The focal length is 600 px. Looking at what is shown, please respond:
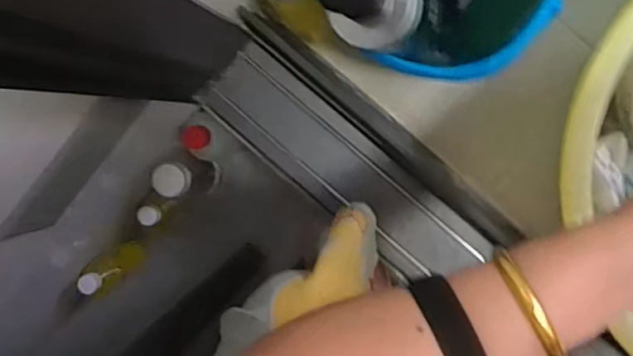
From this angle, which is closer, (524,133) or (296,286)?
(296,286)

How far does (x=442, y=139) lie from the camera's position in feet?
2.032

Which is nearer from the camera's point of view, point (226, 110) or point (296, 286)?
point (296, 286)

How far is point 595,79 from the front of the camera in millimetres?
445

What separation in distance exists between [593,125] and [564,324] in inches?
7.57

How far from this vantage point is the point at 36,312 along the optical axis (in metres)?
0.756

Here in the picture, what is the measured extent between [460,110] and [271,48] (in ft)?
0.667

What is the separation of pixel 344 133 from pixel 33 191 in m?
0.301

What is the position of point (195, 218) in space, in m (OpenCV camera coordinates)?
(-0.173, 0.057, 0.859)

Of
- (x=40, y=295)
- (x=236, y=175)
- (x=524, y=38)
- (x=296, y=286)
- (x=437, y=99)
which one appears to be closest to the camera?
(x=296, y=286)

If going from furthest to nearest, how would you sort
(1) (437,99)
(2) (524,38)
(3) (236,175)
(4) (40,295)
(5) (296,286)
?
(3) (236,175)
(4) (40,295)
(1) (437,99)
(2) (524,38)
(5) (296,286)

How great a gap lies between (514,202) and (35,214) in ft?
1.506

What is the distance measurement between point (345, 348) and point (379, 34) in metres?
0.219

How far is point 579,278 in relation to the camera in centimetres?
31.0

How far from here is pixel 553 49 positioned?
60.8 centimetres

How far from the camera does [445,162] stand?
0.617 metres

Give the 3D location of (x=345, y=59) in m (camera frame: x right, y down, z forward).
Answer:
(0.030, -0.121, 0.614)

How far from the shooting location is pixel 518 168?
627mm

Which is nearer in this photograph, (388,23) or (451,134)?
(388,23)

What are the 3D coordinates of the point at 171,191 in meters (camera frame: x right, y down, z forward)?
(-0.161, 0.015, 0.672)

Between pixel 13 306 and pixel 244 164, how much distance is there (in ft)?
1.102

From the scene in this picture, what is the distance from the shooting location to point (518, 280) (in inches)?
12.42

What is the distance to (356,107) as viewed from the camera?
0.625m
